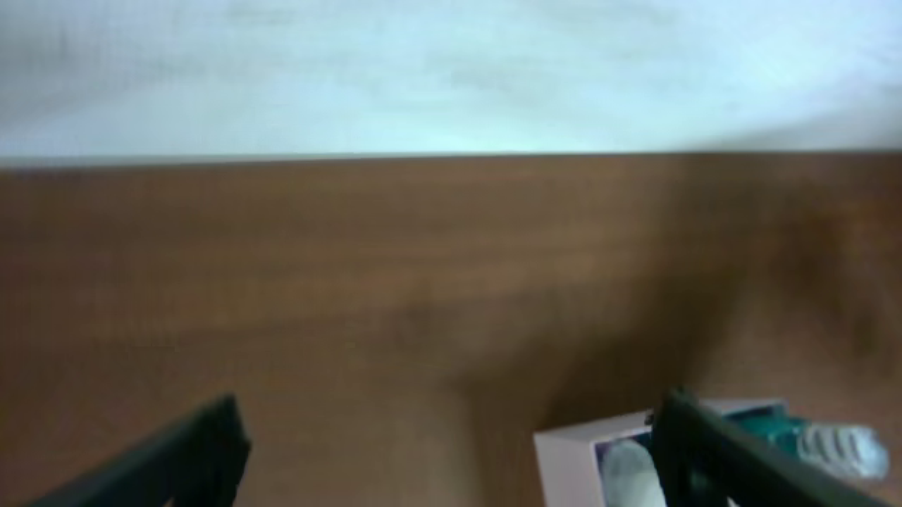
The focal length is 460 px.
1. Along the approach axis only, how far from the fingertips to the shallow white-walled box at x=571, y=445 in inches? Answer in JSON.
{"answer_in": 6.8}
2. I need to line up with the shallow white-walled box. How far sideways in inches? Answer in JSON. Count right as positive.
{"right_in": 3.5}
